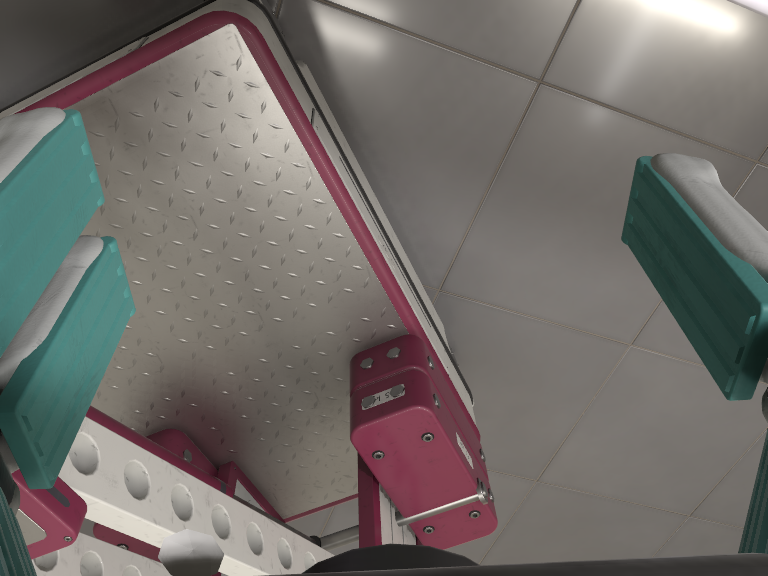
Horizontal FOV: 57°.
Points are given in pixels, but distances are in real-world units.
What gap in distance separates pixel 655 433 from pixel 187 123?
45.94 inches

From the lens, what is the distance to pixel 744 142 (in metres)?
1.157

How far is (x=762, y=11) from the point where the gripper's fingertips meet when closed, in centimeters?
28.2

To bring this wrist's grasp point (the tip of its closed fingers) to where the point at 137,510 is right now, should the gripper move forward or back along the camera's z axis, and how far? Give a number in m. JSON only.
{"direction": "forward", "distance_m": 0.440}

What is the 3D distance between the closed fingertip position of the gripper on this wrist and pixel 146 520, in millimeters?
524

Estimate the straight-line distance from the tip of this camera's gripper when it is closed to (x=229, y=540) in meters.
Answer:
0.622

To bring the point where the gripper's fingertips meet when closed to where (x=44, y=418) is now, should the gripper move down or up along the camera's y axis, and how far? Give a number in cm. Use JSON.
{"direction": "down", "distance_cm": 3.1}

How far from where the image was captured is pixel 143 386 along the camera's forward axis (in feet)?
3.524

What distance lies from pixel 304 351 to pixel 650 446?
0.884 meters

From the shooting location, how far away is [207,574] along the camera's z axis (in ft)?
0.085

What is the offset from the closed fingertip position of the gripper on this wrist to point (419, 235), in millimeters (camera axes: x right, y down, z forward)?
(63, -79, 1094)

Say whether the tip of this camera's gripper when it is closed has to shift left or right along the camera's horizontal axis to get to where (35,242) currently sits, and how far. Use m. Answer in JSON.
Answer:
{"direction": "left", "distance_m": 0.050}

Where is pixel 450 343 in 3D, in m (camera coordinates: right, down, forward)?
(0.127, 0.106, 1.360)

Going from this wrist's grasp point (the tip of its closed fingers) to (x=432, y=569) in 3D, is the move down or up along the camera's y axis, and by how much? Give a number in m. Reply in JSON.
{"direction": "down", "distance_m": 0.020}

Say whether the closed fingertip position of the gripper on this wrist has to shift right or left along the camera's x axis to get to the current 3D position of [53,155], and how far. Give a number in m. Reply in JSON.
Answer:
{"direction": "left", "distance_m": 0.051}

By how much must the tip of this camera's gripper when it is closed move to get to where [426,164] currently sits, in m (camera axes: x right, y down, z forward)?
(0.071, -0.189, 1.022)

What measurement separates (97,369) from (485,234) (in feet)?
3.709

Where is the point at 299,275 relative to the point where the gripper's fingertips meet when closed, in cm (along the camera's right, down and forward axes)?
(-11.4, -0.6, 84.6)

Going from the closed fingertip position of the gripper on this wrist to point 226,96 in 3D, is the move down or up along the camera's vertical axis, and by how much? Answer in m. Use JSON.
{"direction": "up", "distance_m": 0.214}

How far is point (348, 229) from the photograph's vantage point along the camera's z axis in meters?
0.942
